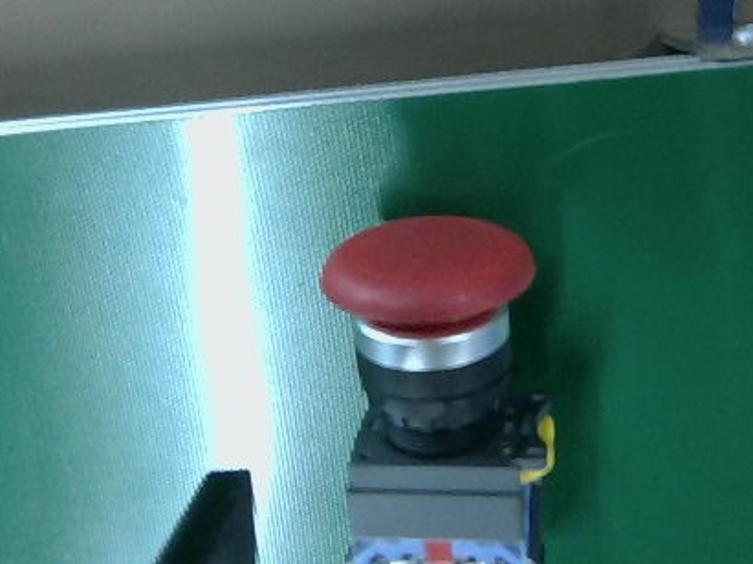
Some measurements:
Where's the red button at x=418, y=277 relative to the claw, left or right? left
